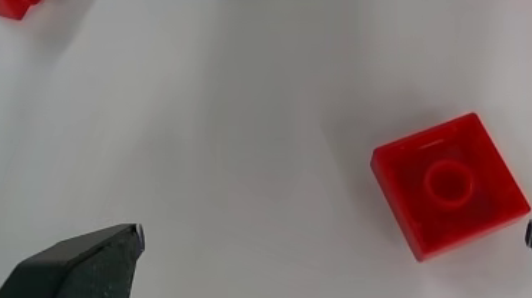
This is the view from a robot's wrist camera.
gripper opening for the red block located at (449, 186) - 0.034 meters.
